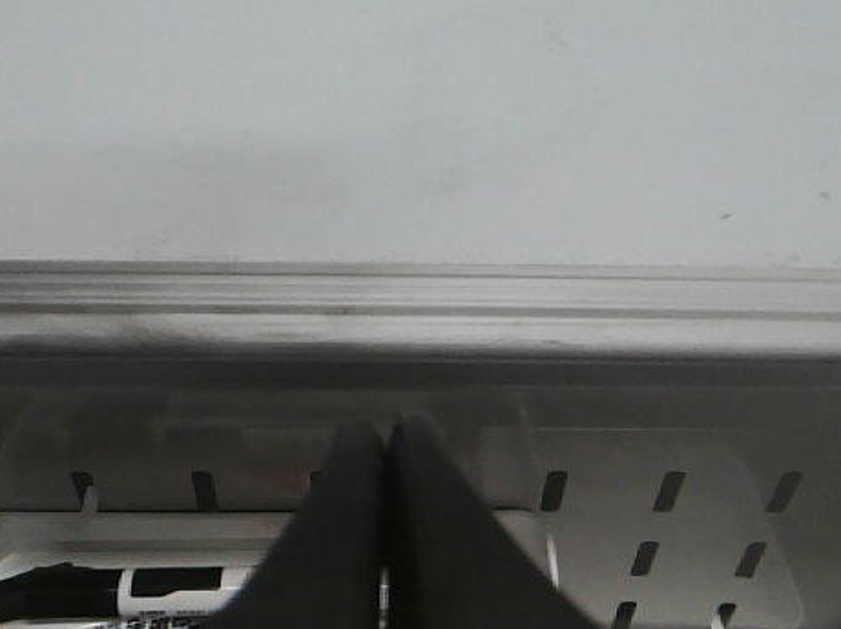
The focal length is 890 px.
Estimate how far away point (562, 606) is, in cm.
7.3
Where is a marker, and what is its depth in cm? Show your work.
Pixel: (46, 591)
Edges: (108, 569), (110, 616)
Apparent size = sqrt((110 - 108)^2 + (616 - 569)^2) = 47 px
Real size ≈ 1.5 cm
Distance from the camera = focal length * real size / apparent size = 890 * 1.5 / 47 = 28.4 cm
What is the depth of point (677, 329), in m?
0.193
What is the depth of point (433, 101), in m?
0.198
